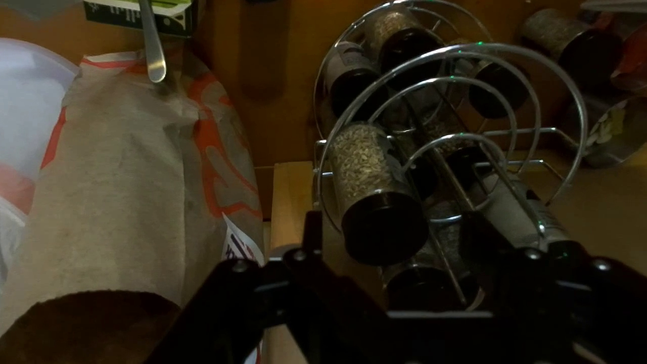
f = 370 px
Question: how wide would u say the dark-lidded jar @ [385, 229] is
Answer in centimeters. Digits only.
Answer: 3.9

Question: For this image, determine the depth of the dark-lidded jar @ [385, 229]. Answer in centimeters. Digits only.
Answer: 18.4

